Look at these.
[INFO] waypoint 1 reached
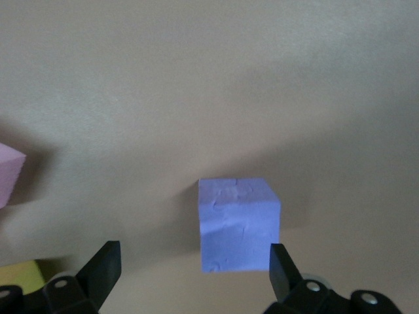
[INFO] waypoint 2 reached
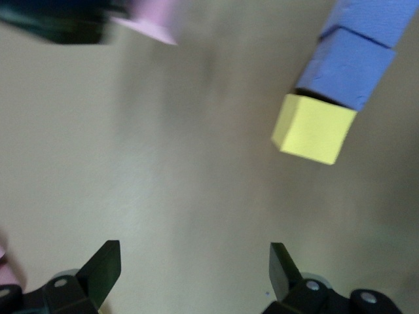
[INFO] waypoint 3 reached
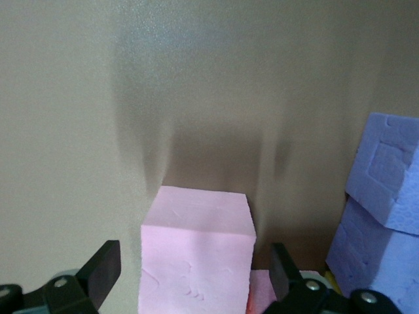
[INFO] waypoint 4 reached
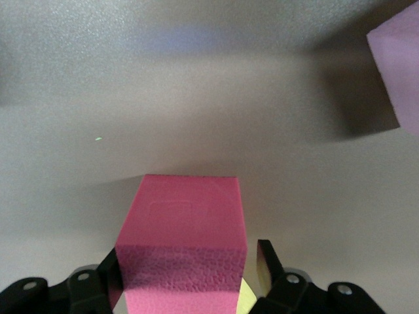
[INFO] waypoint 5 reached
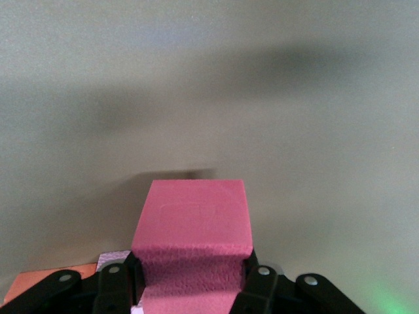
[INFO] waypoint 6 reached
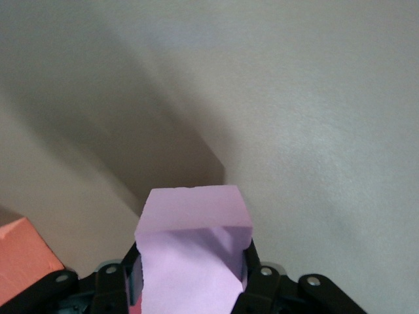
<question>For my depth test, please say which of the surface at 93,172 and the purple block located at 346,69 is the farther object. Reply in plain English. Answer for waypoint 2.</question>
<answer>That would be the surface at 93,172.</answer>
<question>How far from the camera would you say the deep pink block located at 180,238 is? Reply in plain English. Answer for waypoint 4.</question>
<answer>The deep pink block located at 180,238 sits about 11.9 centimeters away.</answer>
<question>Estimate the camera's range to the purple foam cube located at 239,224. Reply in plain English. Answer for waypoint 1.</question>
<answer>It's about 19.2 centimeters away.</answer>
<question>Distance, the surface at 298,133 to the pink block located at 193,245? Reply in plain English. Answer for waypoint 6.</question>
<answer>Straight line: 11.3 centimeters.</answer>
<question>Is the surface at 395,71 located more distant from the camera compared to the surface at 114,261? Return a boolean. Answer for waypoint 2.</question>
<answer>True</answer>
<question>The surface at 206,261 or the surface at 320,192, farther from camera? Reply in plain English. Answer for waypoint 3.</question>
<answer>Farther: the surface at 320,192</answer>
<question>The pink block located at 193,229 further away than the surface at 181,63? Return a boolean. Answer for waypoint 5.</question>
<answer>False</answer>
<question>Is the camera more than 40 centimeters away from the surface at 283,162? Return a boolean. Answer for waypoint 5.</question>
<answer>False</answer>
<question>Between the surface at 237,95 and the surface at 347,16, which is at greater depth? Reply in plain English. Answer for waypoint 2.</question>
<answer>The more distant is the surface at 237,95.</answer>
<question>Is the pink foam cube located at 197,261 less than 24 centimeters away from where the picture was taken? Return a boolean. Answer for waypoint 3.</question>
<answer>True</answer>
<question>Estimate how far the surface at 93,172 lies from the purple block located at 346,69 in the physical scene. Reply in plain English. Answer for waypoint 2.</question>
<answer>32.9 centimeters or so.</answer>
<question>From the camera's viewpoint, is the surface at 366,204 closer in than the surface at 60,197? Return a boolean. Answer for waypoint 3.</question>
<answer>True</answer>
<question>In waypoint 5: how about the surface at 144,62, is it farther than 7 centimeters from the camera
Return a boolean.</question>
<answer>True</answer>
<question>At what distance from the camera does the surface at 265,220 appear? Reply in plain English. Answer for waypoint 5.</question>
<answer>24.1 centimeters.</answer>
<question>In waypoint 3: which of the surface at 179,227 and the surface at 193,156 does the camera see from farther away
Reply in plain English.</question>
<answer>It would be the surface at 193,156.</answer>
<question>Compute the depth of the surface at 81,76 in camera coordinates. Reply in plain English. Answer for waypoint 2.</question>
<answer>30.5 centimeters from the camera.</answer>
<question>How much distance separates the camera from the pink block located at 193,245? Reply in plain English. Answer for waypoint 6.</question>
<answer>Somewhere near 12.7 centimeters.</answer>
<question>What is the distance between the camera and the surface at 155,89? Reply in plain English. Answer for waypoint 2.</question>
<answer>Close to 31.1 centimeters.</answer>
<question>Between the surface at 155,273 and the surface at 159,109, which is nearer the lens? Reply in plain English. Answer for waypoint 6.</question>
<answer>Looks like the surface at 155,273.</answer>
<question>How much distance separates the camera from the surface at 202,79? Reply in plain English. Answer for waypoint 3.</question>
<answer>Depth: 16.7 centimeters.</answer>
